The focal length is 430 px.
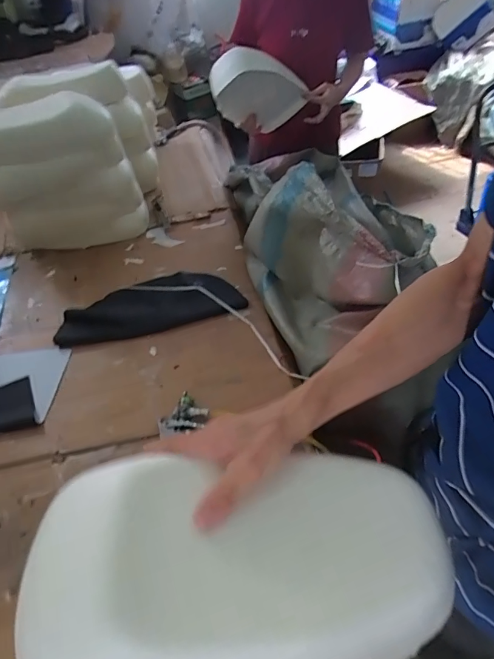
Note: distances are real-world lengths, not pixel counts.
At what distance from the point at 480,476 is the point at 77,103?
119.0cm

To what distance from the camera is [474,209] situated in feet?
7.074

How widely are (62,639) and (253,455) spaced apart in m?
0.196

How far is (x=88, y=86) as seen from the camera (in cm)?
129.4

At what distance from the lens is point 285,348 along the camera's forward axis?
38.66 inches

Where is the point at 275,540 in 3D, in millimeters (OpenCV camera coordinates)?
(24, 178, 362)

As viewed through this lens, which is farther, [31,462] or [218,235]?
[218,235]

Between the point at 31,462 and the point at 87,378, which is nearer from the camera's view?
the point at 31,462

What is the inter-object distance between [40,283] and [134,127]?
510mm

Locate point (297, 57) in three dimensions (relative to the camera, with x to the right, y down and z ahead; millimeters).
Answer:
(153, -831, 1312)

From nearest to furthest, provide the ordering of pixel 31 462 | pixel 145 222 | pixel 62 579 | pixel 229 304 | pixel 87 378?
1. pixel 62 579
2. pixel 31 462
3. pixel 87 378
4. pixel 229 304
5. pixel 145 222

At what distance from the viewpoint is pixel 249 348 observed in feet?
3.201

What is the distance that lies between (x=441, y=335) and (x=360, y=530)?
0.213 metres

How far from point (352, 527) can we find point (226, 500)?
0.361 feet

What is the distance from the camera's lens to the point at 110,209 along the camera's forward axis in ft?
4.275

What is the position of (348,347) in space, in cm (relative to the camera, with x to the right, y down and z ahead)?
(10.6, 1.9, 45.2)

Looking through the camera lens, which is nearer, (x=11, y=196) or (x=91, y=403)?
(x=91, y=403)

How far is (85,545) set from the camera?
358 mm

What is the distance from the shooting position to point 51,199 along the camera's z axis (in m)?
1.175

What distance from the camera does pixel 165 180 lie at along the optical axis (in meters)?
1.461

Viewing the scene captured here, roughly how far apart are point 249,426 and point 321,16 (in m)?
1.408

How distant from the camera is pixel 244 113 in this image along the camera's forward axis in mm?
1248

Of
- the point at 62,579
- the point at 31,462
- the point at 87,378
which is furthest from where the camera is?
the point at 87,378
